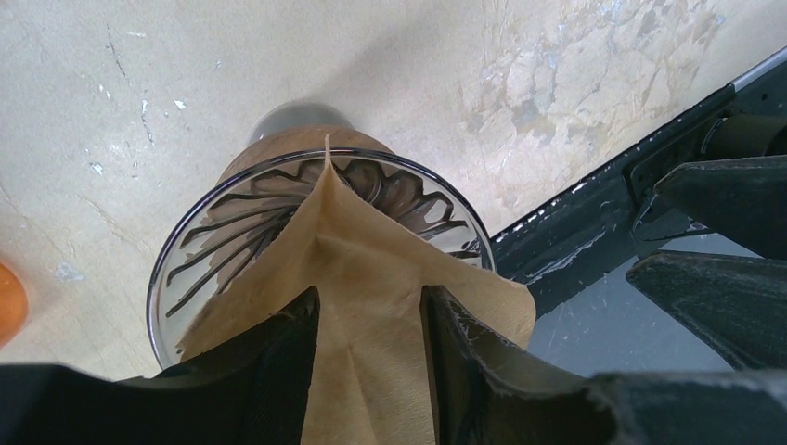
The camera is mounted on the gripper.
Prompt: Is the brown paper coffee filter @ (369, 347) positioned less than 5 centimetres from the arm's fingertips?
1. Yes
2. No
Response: 1

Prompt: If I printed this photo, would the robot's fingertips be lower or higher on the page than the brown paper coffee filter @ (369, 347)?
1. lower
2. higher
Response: 2

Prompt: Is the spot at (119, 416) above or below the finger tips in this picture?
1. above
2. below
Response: 2

